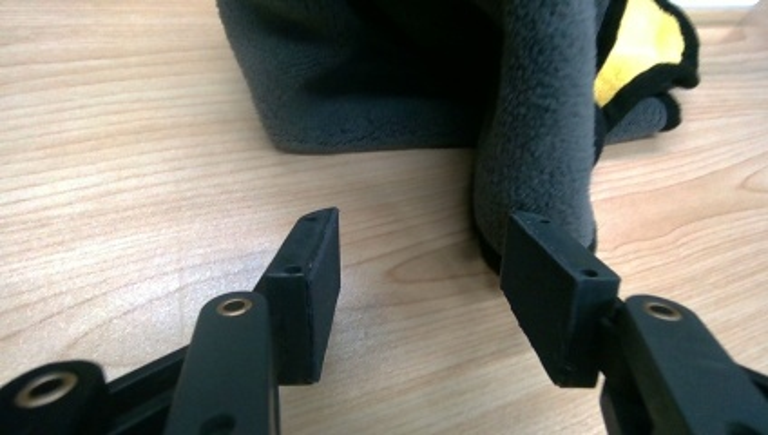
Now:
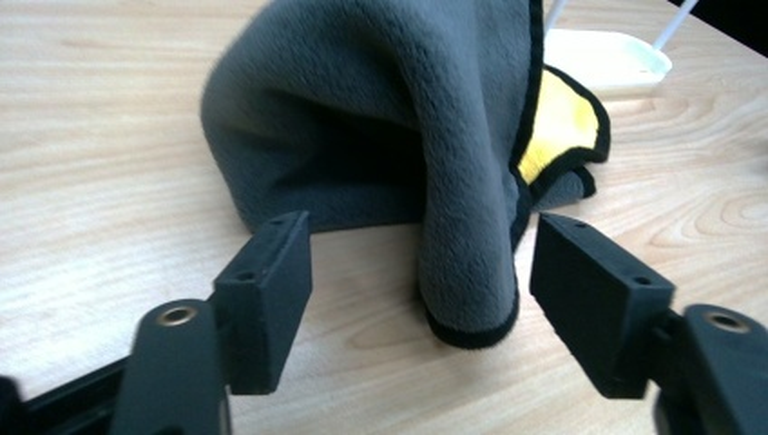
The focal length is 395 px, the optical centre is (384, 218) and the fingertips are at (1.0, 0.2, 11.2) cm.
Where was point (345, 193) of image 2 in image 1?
[386, 105]
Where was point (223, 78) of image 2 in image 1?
out of view
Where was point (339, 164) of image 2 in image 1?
[380, 68]
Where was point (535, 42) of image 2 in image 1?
out of view
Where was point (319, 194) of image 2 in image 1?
[356, 107]
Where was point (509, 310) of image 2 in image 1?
[591, 241]
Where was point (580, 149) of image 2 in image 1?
[669, 66]
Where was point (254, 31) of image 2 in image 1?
out of view
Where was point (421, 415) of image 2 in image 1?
[471, 362]
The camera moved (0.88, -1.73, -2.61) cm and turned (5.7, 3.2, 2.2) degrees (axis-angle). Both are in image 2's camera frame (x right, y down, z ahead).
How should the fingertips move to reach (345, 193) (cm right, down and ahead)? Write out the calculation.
In image 1: (386, 105)
Lens distortion: small
Corrected for the turn = (386, 105) rotated by (-5.7, -3.2, -2.2) degrees = (361, 147)
Disparity in y = 147 - 193 = -46 px
Pixels from centre = 147 - 218 = -71 px
Depth = (focal length · move down - pixels from centre · move ahead) / disparity = (395 · (-1.73) - (-71) · (-2.61)) / (-46) = (-683.35 - 185.31) / (-46) = -868.66 / (-46) = 18.9 cm
Right of the camera = (x - centre x) · depth / focal length = (345 - 384) · 18.9 / 395 = -1.9 cm
Down from the camera = (y - centre y) · depth / focal length = (193 - 218) · 18.9 / 395 = -1.2 cm
From the fingertips = (right, down, depth) - fingertips = (-1.9, -1.2, 18.9) - (1.0, 0.2, 11.2) = (-2.9, -1.4, 7.7) cm
Is that point where the fingertips would close? no
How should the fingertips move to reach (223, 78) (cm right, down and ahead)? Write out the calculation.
In image 1: out of view, so can't triangulate
Estimated depth ≈ 13.0 cm
Right of the camera = (x - centre x) · depth / focal length = (223 - 384) · 13.0 / 395 = -5.3 cm
Down from the camera = (y - centre y) · depth / focal length = (78 - 218) · 13.0 / 395 = -4.6 cm
From the fingertips = (right, down, depth) - fingertips = (-5.3, -4.6, 13.0) - (1.0, 0.2, 11.2) = (-6.3, -4.8, 1.8) cm
Is that point where the fingertips would close? no
